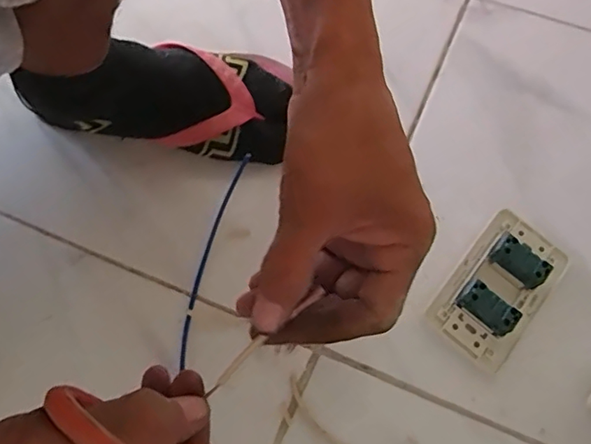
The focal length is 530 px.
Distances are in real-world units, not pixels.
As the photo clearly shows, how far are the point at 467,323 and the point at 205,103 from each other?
0.277m

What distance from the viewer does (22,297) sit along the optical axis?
0.429 metres

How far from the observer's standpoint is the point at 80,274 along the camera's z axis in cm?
43.1

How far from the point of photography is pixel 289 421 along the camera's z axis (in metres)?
0.372

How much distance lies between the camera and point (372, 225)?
0.228 m

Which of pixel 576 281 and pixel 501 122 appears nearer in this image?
pixel 576 281

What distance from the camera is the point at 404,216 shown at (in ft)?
0.752

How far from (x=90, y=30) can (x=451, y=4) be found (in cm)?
35.8

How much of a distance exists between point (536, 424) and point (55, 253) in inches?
15.31

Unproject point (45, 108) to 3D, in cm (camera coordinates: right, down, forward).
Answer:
(-20.3, -9.3, 44.6)

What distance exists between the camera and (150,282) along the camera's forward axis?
42.4 cm

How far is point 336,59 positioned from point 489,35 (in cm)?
35.4

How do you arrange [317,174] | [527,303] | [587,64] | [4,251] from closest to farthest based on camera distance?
[317,174]
[527,303]
[4,251]
[587,64]

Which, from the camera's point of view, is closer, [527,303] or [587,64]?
[527,303]

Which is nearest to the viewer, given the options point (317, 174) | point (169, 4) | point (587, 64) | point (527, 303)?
point (317, 174)

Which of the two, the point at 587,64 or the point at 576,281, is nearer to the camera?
the point at 576,281

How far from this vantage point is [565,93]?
1.582 ft

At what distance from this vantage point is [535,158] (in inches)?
17.91

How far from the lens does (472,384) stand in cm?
37.5

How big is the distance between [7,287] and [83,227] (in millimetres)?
72

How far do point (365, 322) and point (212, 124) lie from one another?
264mm

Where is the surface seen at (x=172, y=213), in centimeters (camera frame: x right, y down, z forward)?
(-10.2, -0.7, 44.7)

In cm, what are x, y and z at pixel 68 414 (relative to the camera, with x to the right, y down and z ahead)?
(-8.0, 6.8, 19.3)
